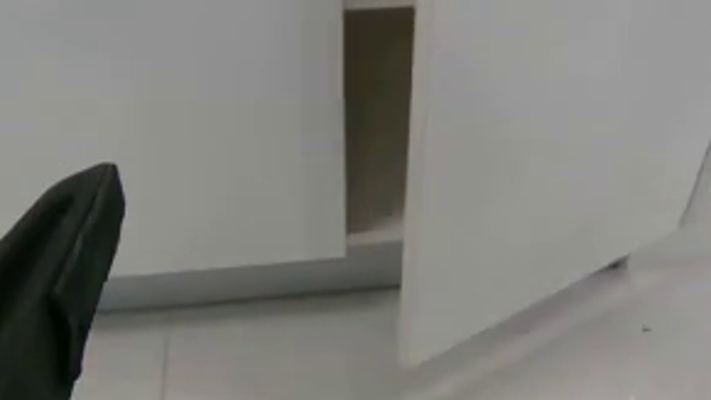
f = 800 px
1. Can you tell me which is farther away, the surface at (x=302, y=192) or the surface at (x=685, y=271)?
The surface at (x=685, y=271).
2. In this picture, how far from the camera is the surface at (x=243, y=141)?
Approximately 772 mm.
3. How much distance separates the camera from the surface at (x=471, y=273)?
Estimated at 746 mm.
